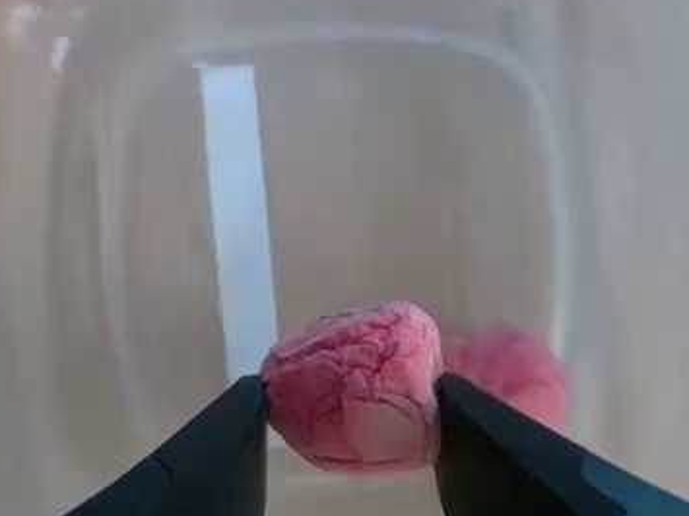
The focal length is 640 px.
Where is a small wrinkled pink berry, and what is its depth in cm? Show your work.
Pixel: (352, 371)
Endpoints: (268, 387), (431, 387)
Span in the image = 431 - 268 = 163 px
Actual span: about 2.6 cm
Distance = focal length * actual span / span in the image = 640 * 2.6 / 163 = 10.2 cm
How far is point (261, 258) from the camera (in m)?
0.147
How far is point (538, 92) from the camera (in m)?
0.148
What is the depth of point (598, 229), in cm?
15.0
